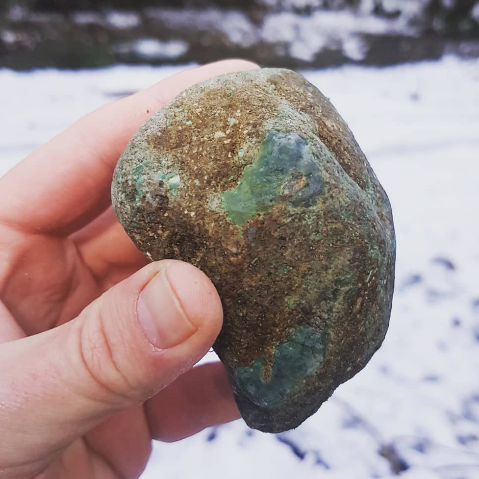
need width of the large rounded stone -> About 6 centimetres.
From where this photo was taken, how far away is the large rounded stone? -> About 18 centimetres.
